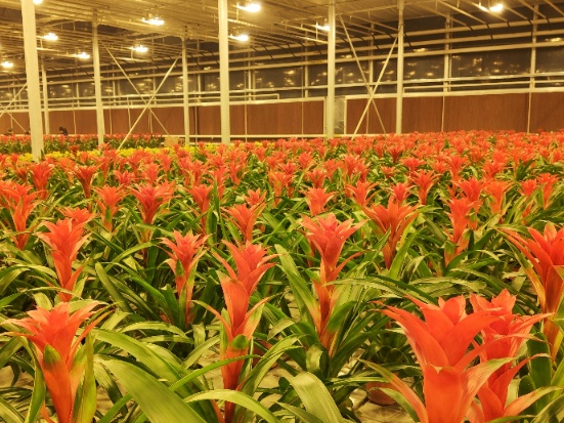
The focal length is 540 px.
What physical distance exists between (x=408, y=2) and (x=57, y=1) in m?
11.0

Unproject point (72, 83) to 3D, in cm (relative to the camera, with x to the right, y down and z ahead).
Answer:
(-1227, -747, 3115)

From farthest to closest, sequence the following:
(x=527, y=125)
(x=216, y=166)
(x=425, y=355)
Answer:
(x=527, y=125)
(x=216, y=166)
(x=425, y=355)

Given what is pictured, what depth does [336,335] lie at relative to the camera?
162cm

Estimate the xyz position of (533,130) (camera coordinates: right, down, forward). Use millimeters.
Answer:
(8555, -2742, 18921)

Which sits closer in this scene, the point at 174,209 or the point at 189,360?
the point at 189,360

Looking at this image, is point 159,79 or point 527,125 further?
point 159,79

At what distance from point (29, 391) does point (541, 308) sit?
5.02 ft

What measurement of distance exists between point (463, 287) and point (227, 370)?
125 cm

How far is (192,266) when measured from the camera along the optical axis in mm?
1795

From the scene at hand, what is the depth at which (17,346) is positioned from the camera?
4.64 ft

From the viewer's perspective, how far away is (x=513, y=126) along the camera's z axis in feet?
62.5

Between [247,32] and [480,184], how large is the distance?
20028mm

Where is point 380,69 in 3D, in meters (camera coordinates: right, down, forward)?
(4.05, -5.89, 22.79)

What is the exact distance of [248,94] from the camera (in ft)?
84.4

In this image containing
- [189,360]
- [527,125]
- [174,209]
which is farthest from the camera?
[527,125]

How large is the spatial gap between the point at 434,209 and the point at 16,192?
2.27m

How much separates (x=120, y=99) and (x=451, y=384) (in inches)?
1199

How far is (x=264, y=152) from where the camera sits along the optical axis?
7.10m

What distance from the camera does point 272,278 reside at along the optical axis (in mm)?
2282

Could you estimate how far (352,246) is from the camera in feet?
7.25

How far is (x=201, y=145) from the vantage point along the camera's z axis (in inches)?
348

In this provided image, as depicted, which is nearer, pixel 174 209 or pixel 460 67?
pixel 174 209
